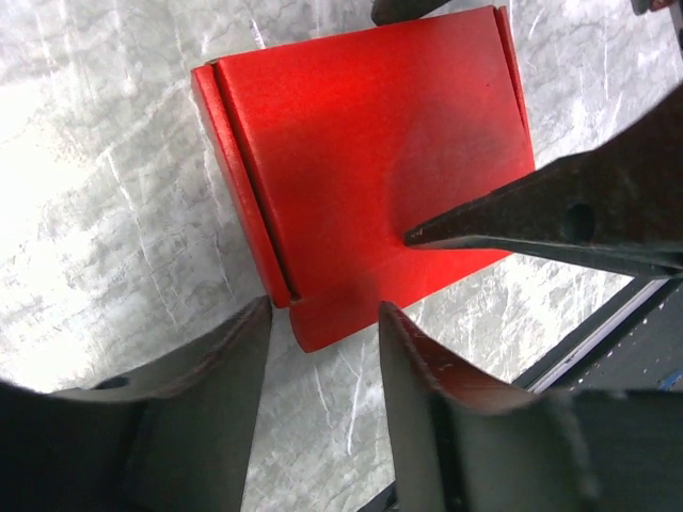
Looking down the gripper's axis, the fingertips are behind the red paper box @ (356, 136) by 43 millimetres.
The left-right offset of the red paper box with respect to the end effector is 11 millimetres to the right.
